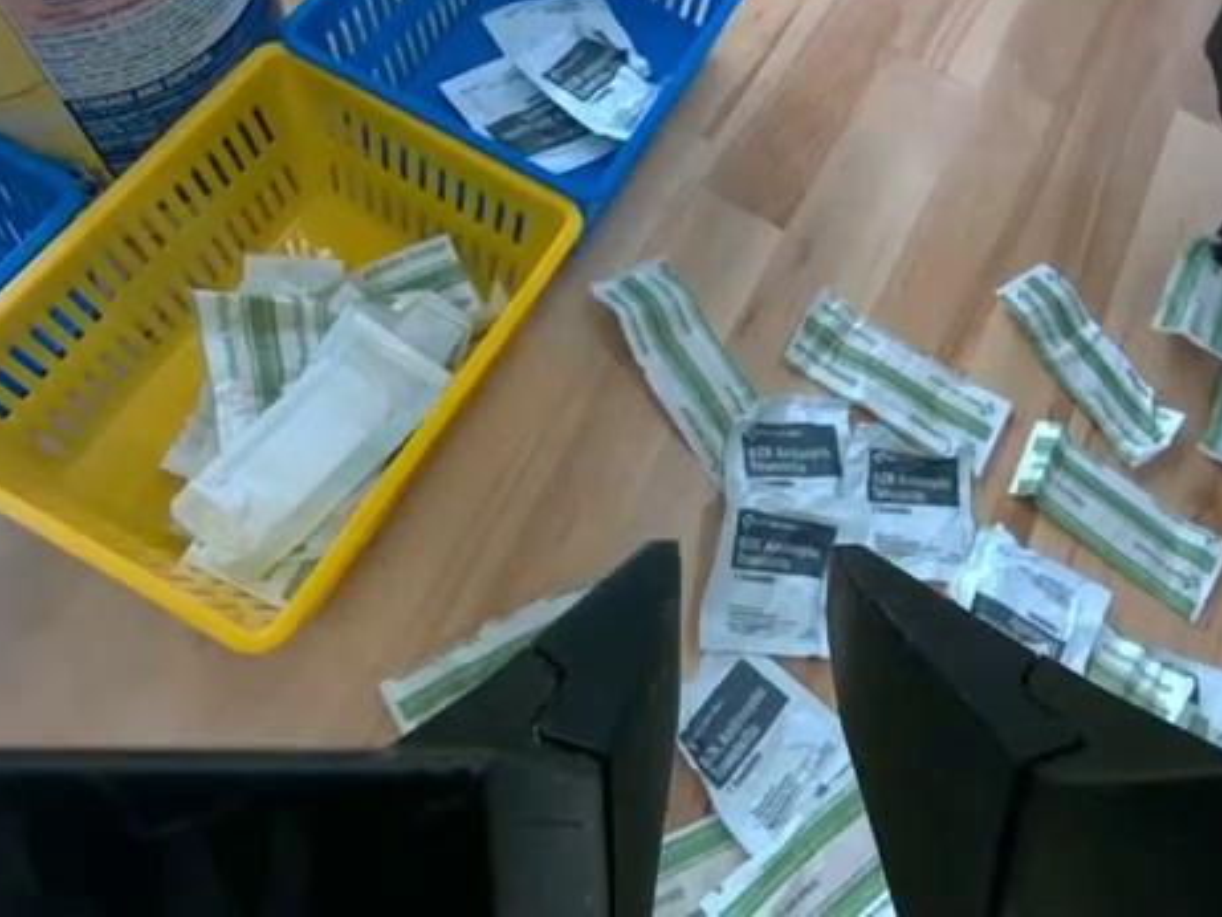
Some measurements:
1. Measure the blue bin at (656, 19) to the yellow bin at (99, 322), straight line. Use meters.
Straight line: 0.239 meters.
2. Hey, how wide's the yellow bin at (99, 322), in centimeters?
Something like 11.7 centimeters.
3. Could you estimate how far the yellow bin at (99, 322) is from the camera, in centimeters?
The depth is 24.5 centimeters.
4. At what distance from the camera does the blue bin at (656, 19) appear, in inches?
Close to 14.0 inches.
